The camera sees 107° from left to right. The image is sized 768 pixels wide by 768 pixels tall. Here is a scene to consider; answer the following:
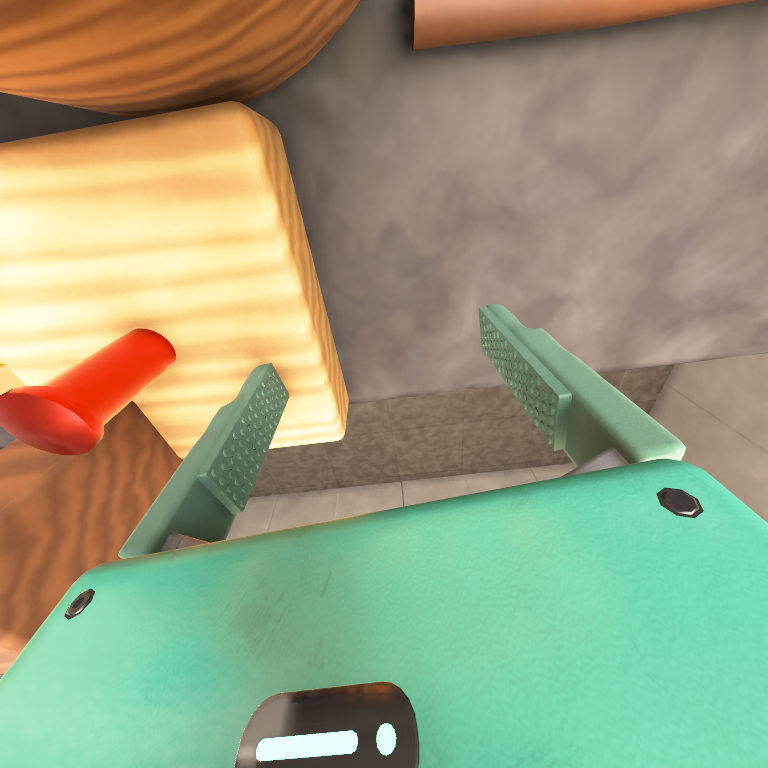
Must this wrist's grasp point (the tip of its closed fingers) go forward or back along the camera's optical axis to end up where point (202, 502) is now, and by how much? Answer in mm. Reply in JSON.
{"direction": "back", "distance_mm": 57}

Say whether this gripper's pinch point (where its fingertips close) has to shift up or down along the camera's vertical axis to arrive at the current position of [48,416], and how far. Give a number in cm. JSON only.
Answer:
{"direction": "down", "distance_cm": 2.5}

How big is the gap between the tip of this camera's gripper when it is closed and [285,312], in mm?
47

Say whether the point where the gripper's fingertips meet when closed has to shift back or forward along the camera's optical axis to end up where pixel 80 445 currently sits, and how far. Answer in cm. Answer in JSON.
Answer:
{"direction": "back", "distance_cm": 4.7}

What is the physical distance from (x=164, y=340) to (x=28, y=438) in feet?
0.191

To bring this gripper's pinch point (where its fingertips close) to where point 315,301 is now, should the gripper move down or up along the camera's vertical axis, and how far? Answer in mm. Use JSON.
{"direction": "up", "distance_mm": 29}

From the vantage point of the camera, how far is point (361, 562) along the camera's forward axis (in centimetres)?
4.2

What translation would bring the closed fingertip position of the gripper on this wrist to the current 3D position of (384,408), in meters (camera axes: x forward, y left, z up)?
(1.177, -0.006, -0.128)

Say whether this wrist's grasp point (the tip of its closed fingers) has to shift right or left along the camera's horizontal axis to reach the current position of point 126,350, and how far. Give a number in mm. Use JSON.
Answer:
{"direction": "left", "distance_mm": 104}

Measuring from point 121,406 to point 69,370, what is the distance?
20mm

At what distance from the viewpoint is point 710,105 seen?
129mm

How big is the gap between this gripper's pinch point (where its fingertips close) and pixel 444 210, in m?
0.084

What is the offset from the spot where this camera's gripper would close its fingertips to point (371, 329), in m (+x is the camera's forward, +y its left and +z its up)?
(0.040, 0.004, 0.021)

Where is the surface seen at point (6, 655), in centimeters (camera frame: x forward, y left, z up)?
(10.3, 13.6, -9.8)

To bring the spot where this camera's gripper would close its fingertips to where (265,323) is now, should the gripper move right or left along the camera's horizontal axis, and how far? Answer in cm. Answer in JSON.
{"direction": "left", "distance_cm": 5.2}

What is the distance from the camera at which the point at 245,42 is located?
80 millimetres

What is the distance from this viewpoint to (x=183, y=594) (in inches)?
1.79

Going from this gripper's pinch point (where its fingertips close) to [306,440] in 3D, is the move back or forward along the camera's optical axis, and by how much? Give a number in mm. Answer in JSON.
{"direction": "forward", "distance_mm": 33}

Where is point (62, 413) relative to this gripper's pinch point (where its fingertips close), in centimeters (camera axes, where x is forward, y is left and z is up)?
(-5.4, 9.9, -2.4)

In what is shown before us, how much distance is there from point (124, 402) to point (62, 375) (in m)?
0.019
